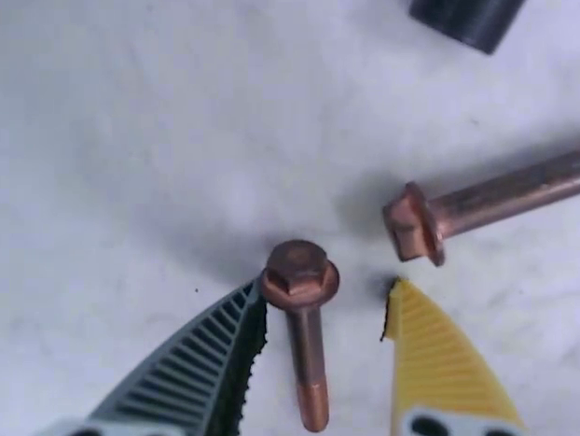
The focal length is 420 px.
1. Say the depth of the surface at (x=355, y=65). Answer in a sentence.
The z-distance from the camera to the surface at (x=355, y=65) is 10.6 centimetres.
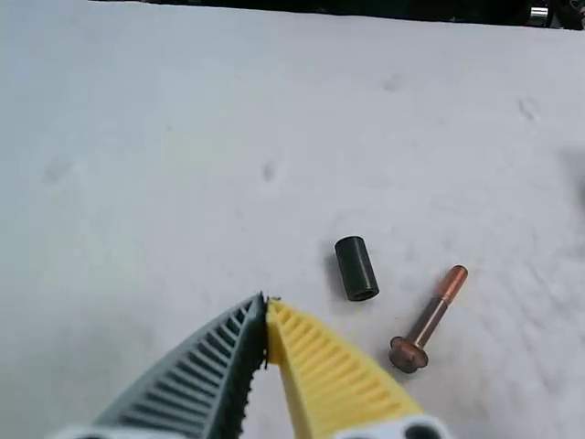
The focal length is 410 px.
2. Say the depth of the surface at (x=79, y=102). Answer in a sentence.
The z-distance from the camera to the surface at (x=79, y=102) is 31.9 centimetres.
